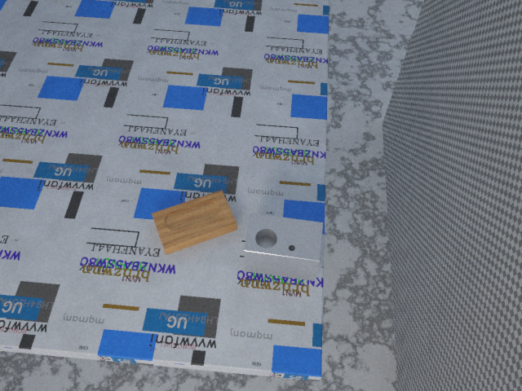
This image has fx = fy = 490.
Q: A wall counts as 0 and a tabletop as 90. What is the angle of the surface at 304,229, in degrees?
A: 90
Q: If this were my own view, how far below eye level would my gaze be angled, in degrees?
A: 58
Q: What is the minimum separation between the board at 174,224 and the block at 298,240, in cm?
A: 2.4
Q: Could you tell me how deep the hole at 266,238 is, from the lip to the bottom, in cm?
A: 2.3
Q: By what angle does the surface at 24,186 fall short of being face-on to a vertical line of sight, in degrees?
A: 0
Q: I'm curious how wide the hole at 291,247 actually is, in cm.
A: 0.9
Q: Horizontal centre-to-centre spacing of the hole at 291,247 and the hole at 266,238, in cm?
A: 3.8
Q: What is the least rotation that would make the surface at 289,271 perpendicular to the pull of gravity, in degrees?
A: 90
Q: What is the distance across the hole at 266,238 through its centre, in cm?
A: 3.0
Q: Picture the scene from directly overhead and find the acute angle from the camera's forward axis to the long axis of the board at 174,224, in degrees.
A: 66
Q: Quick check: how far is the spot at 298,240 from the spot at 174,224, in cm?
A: 20.1
